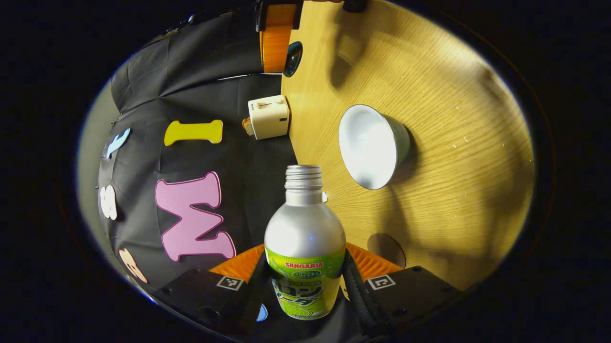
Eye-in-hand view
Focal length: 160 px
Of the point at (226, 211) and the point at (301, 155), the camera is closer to the point at (226, 211).
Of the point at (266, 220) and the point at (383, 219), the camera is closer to the point at (383, 219).
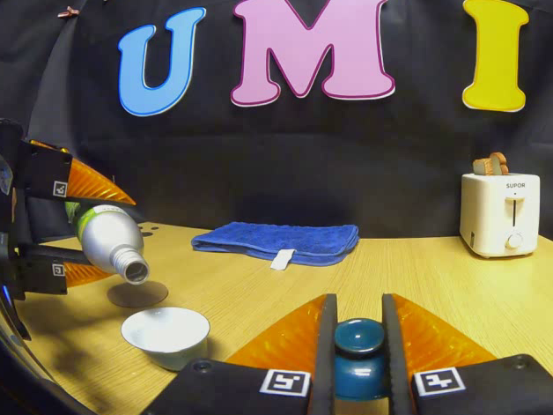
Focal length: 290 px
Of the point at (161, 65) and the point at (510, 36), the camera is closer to the point at (510, 36).
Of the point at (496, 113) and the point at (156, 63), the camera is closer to the point at (496, 113).
